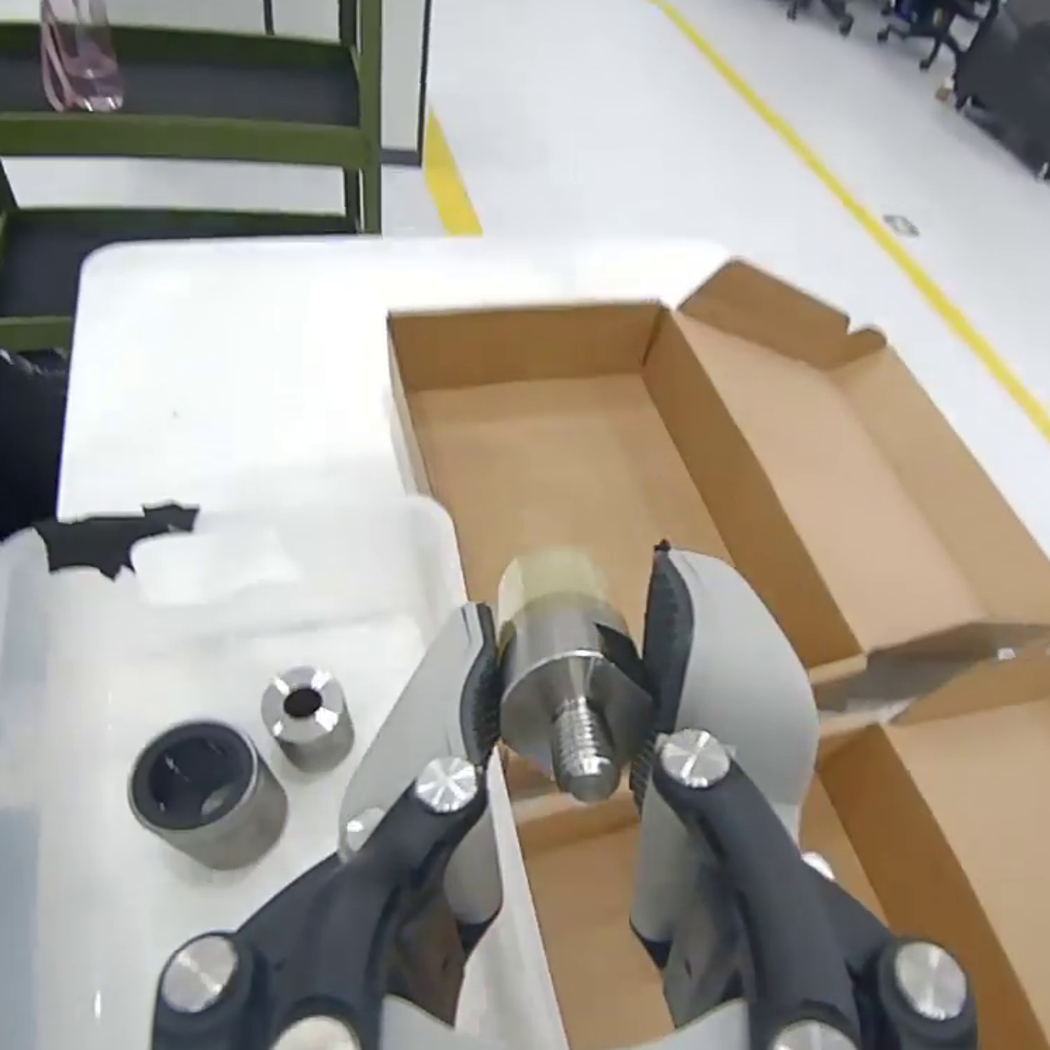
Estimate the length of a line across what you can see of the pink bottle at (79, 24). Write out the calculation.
Actual span: about 9.2 cm
Edge pixels: (39, 27), (108, 23)
Span in pixels = sqrt((108 - 39)^2 + (27 - 23)^2) = 69 px
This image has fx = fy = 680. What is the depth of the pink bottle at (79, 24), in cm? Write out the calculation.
Depth = focal length * actual span / span in pixels = 680 * 9.2 / 69 = 90.7 cm
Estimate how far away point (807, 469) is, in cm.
47.1
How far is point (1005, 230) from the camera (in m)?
2.335
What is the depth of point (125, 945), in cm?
29.9
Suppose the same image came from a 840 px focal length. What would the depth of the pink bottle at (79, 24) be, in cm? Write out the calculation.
Depth = focal length * actual span / span in pixels = 840 * 9.2 / 69 = 112.0 cm
